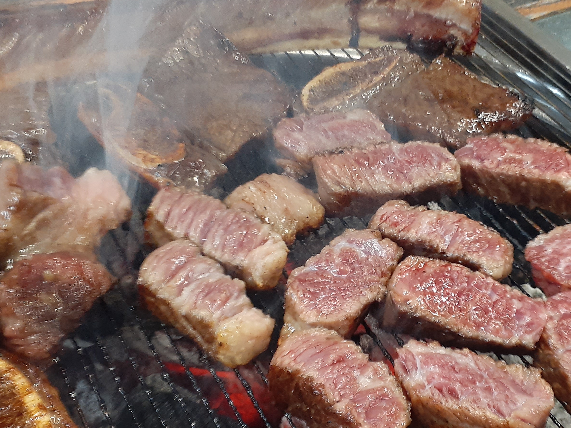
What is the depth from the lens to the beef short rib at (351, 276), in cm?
24.9
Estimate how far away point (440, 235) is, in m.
0.276
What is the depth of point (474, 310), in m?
0.254
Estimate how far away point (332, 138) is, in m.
0.286
